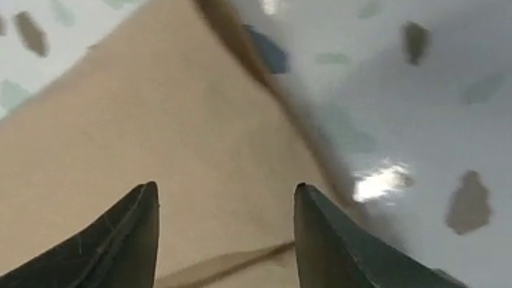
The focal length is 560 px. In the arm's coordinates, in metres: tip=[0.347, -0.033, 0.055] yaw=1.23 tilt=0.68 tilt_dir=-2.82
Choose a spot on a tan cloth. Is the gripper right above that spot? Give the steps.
Tan cloth: at (159, 106)
Where the gripper would land: (293, 133)
Offset right in the image ≈ -0.055 m
Offset up in the image ≈ 0.003 m
Image right, in the arm's axes = (cos(yaw), sin(yaw)) = (cos(1.23), sin(1.23)) = (0.334, 0.942)
Image up, in the arm's axes = (-sin(yaw), cos(yaw)) = (-0.942, 0.334)
Move = offset right × image right + offset up × image up = -0.055 × (0.334, 0.942) + 0.003 × (-0.942, 0.334) = (-0.021, -0.051) m
Target = tip + move = (0.347, -0.033) + (-0.021, -0.051) = (0.326, -0.084) m
Length of the move = √((-0.021)² + (-0.051)²) = 0.055 m
Lined up (within 0.02 m)? 0.055 ≥ 0.02, so no
